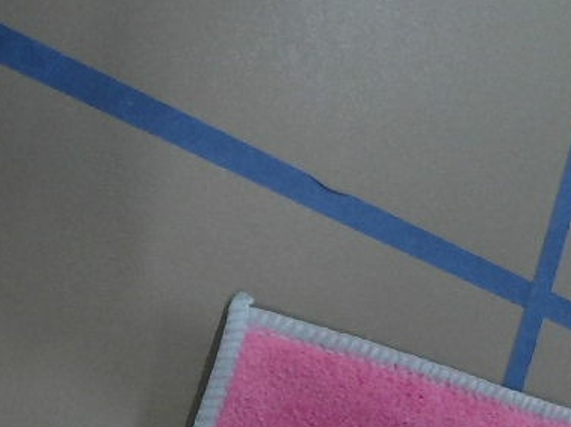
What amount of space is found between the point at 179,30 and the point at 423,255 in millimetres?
112

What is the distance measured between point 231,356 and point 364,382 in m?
0.048

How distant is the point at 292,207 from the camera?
8.85 inches

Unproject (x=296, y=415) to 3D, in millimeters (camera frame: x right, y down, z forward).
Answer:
(3, 64, 221)

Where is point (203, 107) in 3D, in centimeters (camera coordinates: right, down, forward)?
(-2.5, -3.2, 21.2)

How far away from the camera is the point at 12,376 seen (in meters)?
0.188

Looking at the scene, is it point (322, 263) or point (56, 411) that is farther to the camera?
point (322, 263)

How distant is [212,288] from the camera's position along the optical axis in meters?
0.213

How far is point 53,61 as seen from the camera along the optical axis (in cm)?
19.3

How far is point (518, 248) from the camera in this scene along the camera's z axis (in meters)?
0.264

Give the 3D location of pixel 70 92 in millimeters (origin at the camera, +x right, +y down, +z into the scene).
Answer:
(-61, -34, 195)

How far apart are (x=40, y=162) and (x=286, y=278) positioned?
8.3 centimetres

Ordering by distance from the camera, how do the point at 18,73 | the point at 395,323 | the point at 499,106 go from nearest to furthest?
the point at 18,73 < the point at 395,323 < the point at 499,106

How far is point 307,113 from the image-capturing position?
0.748 feet

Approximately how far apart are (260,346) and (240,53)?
9.1 cm

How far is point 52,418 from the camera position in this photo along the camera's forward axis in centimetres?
19.2

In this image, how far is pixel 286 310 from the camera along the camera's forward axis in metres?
0.223

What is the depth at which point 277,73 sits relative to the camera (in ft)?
0.733

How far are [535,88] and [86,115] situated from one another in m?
0.168

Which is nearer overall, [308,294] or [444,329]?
[308,294]

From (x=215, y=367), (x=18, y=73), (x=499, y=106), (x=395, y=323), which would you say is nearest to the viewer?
(x=18, y=73)

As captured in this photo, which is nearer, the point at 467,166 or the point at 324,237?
the point at 324,237
